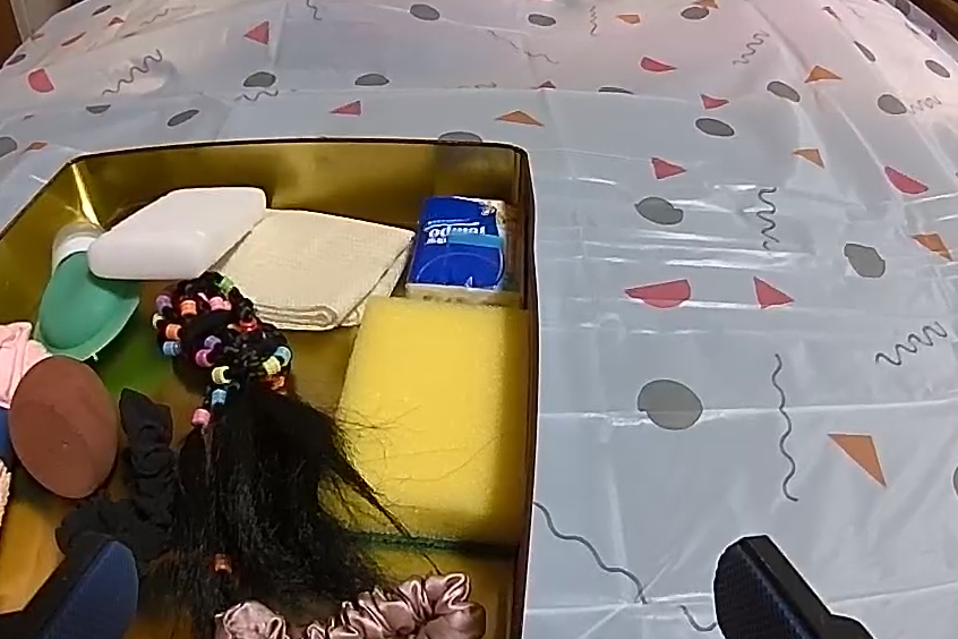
Would choosing the blue tissue pack be an error if the request was for whichever of the blue tissue pack and the brown sponge puff is further right in the image?
=> No
Making a two-panel strip of the brown sponge puff and the yellow sponge arranged as they are in the photo, which panel goes on the left, the brown sponge puff or the yellow sponge?
=> The brown sponge puff
Does the blue tissue pack miss out on being the more distant of it and the pink scrunchie from the lens?
=> No
